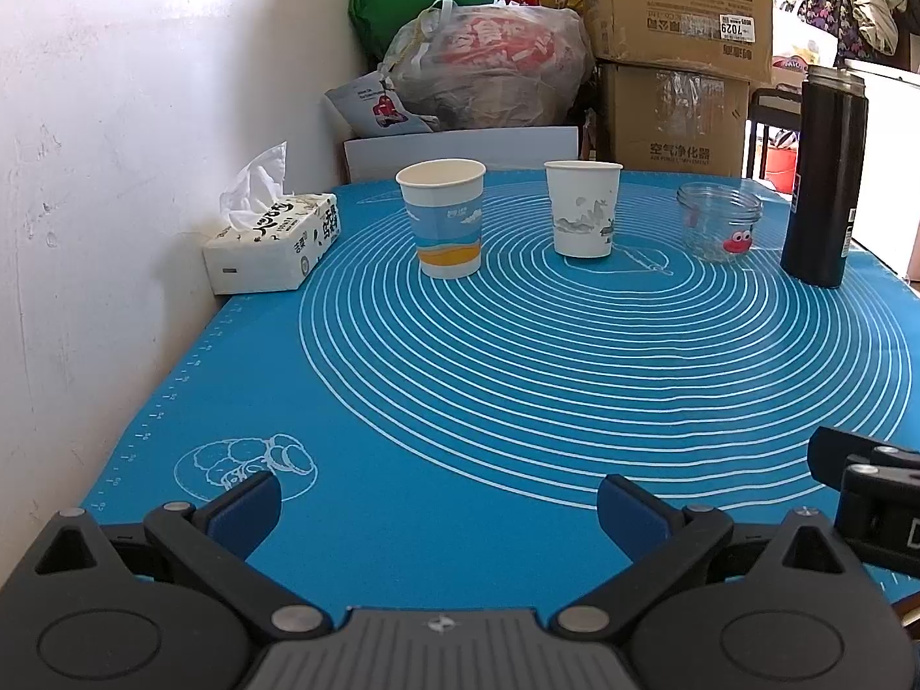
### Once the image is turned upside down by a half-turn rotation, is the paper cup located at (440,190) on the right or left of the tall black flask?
Right.

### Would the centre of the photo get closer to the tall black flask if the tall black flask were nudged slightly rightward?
No.

